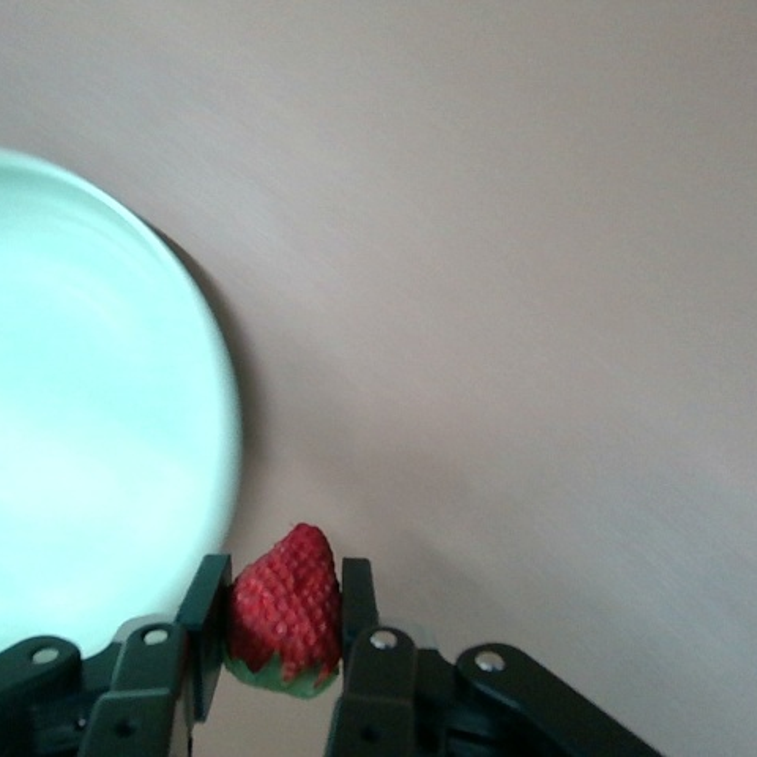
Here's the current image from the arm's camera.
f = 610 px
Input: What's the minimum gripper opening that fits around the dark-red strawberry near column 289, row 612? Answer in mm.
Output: 26 mm
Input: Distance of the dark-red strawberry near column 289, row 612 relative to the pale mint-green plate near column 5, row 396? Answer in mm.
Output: 170 mm
